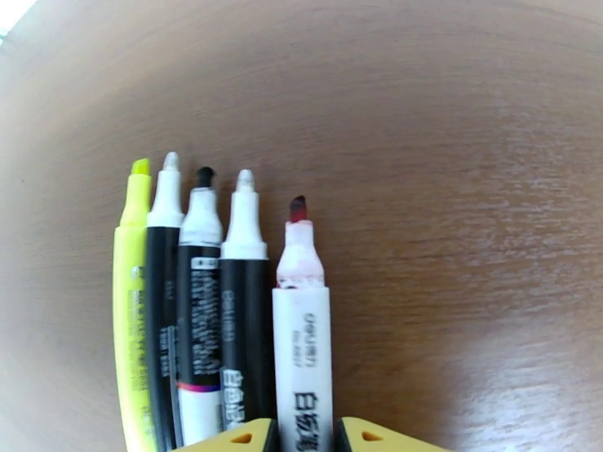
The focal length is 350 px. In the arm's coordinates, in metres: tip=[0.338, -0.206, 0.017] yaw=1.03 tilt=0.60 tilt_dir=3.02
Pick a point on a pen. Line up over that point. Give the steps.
Pen: at (300, 295)
Spot straight below the gripper: (319, 427)
Offset right in the picture ≈ -0.003 m
Offset up in the picture ≈ 0.039 m
Picture right, in the arm's axes = (cos(yaw), sin(yaw)) = (cos(1.03), sin(1.03)) = (0.515, 0.857)
Picture up, in the arm's axes = (-sin(yaw), cos(yaw)) = (-0.857, 0.515)
Move = offset right * picture right + offset up * picture up = -0.003 * (0.515, 0.857) + 0.039 * (-0.857, 0.515) = (-0.035, 0.018) m
Target = tip + move = (0.338, -0.206) + (-0.035, 0.018) = (0.303, -0.188) m
Distance to move = sqrt((-0.035)^2 + 0.018^2) = 0.039 m
Lined up before the move (within 0.02 m)? 0.039 >= 0.02, so no
